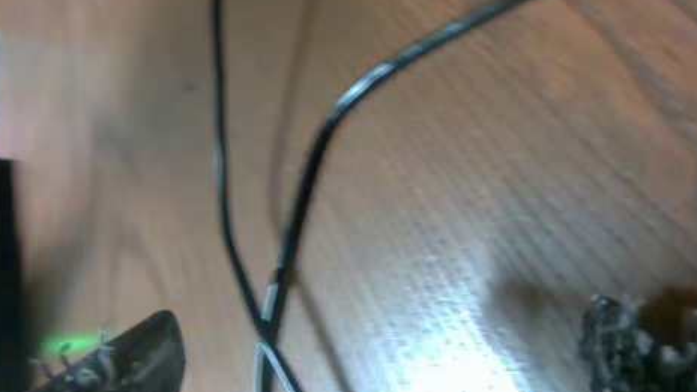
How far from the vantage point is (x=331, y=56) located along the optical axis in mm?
176

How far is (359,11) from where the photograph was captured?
0.554ft

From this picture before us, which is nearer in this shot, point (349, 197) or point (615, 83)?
point (615, 83)

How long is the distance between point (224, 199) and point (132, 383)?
133mm

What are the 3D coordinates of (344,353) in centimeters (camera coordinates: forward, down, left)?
(15.4, 4.9, 0.1)

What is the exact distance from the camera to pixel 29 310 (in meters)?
0.376

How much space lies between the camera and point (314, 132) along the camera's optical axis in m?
0.177

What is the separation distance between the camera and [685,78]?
0.320ft

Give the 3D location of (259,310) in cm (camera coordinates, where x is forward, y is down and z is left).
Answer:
(18.6, 4.3, 3.3)

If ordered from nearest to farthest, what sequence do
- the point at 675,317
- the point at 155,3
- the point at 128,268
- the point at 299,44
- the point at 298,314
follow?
1. the point at 675,317
2. the point at 298,314
3. the point at 299,44
4. the point at 128,268
5. the point at 155,3

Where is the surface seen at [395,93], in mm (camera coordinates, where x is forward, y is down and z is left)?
(152, -32, -15)

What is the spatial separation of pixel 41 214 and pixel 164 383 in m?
0.357

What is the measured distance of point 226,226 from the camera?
0.686ft

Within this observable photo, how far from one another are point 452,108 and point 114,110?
9.93 inches

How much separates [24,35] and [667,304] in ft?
2.005

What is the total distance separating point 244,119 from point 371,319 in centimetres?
10.7

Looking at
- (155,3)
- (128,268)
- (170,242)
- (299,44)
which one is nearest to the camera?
(299,44)

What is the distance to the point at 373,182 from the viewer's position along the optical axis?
15.4 centimetres

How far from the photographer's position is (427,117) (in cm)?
14.2

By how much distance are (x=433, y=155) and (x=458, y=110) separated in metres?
0.015

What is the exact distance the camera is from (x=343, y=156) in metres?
0.166

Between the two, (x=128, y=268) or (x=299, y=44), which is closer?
(x=299, y=44)
